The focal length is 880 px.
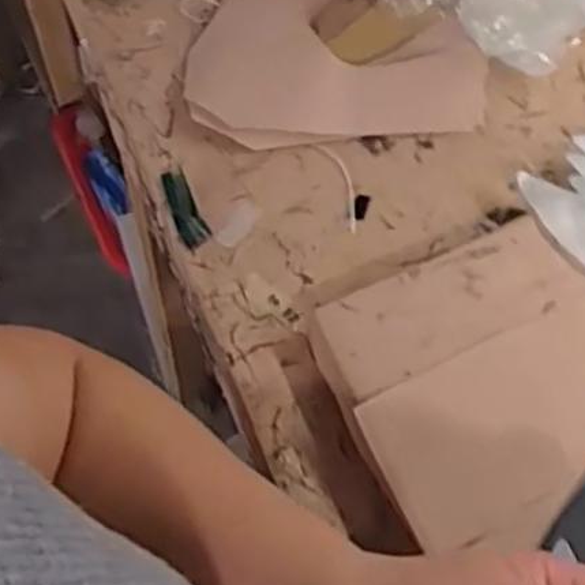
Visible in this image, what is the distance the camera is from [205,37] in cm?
58.2

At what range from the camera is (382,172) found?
557 millimetres

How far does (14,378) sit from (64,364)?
0.028 metres

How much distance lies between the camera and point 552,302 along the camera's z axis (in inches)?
19.74

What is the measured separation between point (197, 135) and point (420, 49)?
16.5 centimetres

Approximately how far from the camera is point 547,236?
52.1 cm

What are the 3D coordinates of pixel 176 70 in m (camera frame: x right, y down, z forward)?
(-0.078, -0.151, 0.579)

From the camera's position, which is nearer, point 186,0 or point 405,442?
point 405,442

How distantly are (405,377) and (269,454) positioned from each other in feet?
0.278

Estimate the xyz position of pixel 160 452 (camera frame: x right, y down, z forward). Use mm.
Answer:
(-59, 69, 403)

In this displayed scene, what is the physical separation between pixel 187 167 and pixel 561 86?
260 mm

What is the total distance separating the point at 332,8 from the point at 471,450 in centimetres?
32.3

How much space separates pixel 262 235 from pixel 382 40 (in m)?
0.168

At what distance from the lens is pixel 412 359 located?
48.4 centimetres

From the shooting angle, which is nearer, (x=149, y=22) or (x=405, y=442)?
(x=405, y=442)

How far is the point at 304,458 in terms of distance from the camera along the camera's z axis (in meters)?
0.486

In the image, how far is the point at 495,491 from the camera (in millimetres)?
460

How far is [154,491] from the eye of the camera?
0.400 meters

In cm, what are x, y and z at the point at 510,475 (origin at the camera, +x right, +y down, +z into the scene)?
(11.3, 9.2, 46.4)

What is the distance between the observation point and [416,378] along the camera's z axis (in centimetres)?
48.0

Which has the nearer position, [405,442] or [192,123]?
[405,442]
